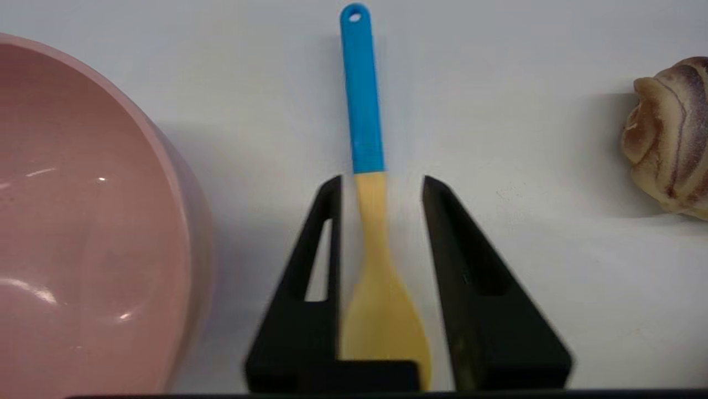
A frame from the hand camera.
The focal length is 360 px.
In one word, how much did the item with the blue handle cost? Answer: Unknown
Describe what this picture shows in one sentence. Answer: A black two-fingered gripper is over a yellow utensil with a blue handle on a white surface, with part of a pink bowl on the left and a brown-and-cream striped object resembling a bread roll on the right.
Is the striped bread roll near 672,136 further away from the camera than the pink bowl near 94,221? Reply YES or NO. Answer: NO
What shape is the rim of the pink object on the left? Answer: Round and curved
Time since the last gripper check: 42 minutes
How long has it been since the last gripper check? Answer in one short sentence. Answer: It has been 42 minutes since the last gripper check.
